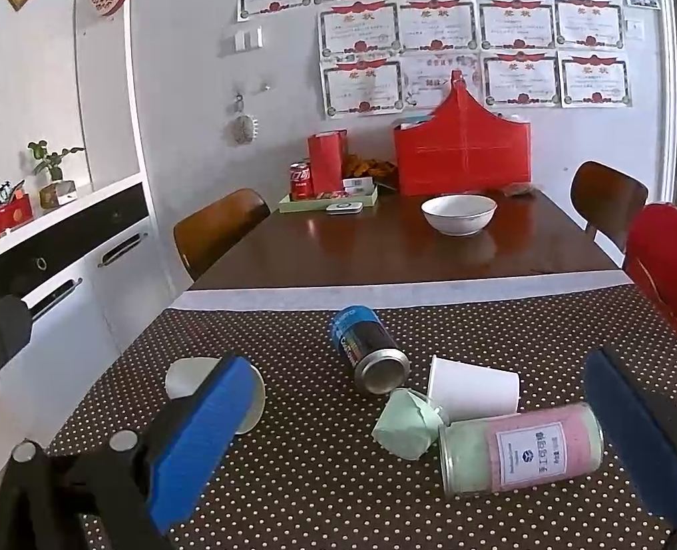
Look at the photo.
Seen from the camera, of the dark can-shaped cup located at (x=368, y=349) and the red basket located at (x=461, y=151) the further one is the red basket.
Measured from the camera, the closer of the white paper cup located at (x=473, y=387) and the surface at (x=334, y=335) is the white paper cup located at (x=473, y=387).
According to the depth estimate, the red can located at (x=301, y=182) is 1.307 m from the camera.
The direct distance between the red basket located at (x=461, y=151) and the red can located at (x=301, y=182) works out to 0.520 m.
